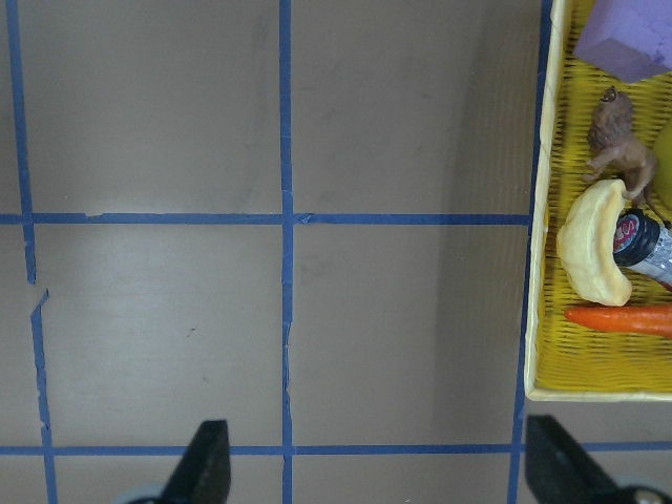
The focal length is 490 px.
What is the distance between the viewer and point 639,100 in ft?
1.458

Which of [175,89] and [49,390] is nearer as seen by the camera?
[175,89]

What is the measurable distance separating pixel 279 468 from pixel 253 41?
0.415 m

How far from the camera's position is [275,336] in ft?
1.565

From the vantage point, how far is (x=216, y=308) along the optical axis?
1.546 feet

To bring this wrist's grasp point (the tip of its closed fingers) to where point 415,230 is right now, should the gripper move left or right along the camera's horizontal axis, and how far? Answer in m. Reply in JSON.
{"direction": "right", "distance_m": 0.062}

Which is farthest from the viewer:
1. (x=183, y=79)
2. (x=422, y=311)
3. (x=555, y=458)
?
(x=422, y=311)

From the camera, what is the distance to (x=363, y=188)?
456 mm

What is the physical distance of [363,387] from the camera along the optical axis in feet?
1.598

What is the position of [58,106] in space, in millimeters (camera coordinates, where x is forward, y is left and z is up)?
(439, 252, 133)

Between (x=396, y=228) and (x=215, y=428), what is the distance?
344 mm

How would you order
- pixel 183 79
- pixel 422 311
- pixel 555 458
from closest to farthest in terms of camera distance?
pixel 555 458, pixel 183 79, pixel 422 311

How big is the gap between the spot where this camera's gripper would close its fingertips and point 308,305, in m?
0.315

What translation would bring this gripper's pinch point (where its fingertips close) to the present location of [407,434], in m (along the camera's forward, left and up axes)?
(0.335, -0.060, -0.126)

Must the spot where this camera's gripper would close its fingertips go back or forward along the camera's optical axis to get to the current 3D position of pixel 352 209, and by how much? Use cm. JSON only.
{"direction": "forward", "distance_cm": 29.8}

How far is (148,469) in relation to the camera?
0.496 m

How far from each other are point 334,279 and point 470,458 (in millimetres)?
235

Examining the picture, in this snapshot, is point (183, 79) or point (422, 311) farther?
point (422, 311)

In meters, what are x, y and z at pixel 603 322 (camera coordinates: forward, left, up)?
(0.449, -0.246, -0.064)

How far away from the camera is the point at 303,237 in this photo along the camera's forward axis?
0.462 m

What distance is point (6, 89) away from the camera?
0.436 m

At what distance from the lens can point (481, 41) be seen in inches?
17.22

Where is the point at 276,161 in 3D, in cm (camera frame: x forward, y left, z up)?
(45.0, 5.6, 8.5)

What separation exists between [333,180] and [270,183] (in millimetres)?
59

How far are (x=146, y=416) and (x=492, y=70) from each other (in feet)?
1.540

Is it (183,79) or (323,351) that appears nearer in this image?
(183,79)

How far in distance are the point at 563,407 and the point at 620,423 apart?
64 mm
